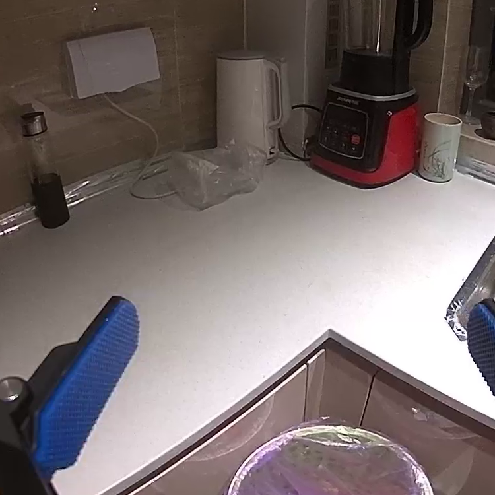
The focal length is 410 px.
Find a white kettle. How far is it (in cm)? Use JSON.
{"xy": [247, 105], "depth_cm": 86.9}
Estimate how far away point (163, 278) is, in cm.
57.7
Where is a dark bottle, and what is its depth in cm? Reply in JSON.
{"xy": [45, 175], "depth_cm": 66.5}
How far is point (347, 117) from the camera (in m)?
0.839
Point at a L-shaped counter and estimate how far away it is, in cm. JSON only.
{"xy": [243, 267], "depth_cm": 61.2}
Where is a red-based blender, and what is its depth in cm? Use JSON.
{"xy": [372, 102], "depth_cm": 79.4}
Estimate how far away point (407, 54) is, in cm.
78.8
